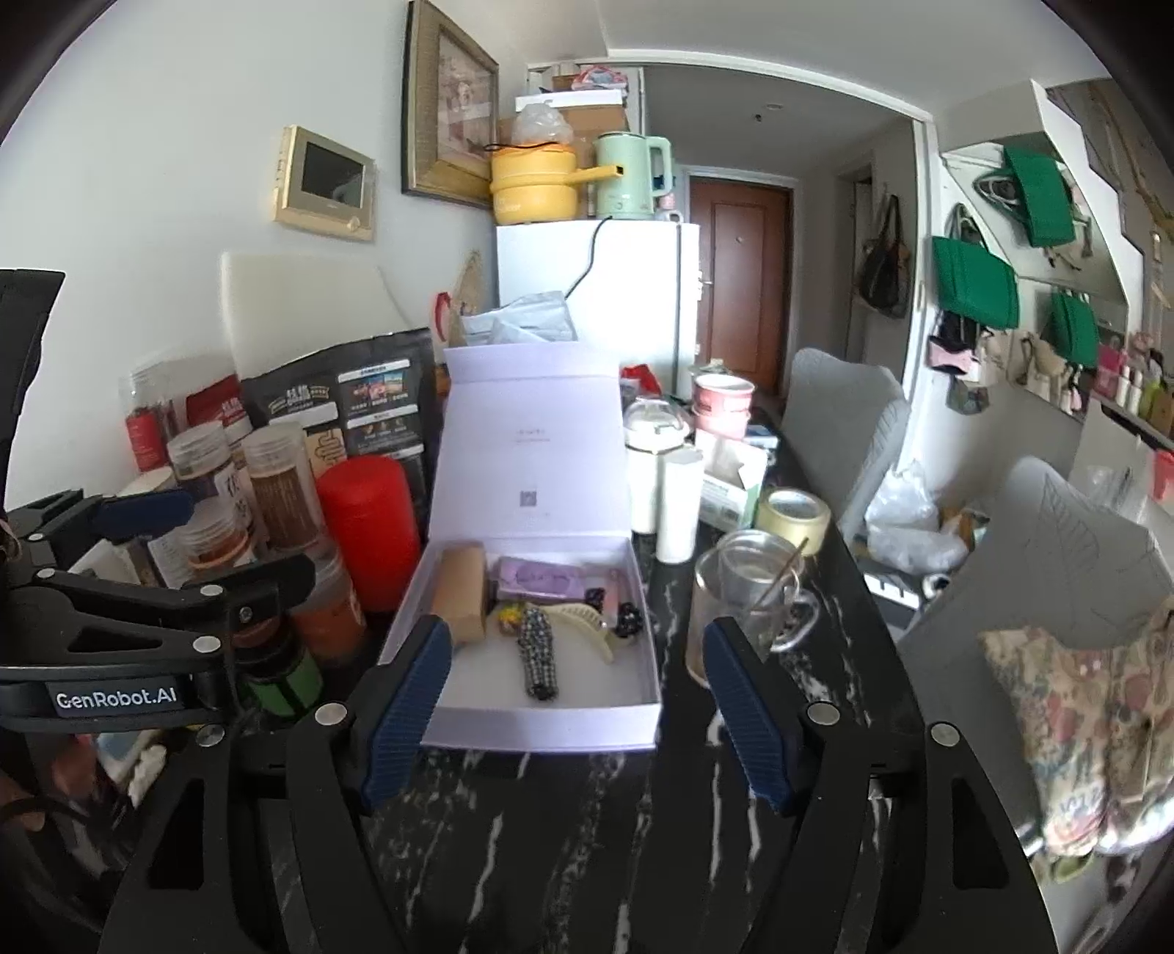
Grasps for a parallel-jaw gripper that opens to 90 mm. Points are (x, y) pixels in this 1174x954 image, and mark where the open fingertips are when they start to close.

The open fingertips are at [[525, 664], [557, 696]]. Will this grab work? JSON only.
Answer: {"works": false, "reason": "too_narrow"}

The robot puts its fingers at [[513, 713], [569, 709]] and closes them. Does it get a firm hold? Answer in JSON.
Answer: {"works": false, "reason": "slips"}

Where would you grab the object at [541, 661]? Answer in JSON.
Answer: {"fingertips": [[511, 667], [565, 663]]}

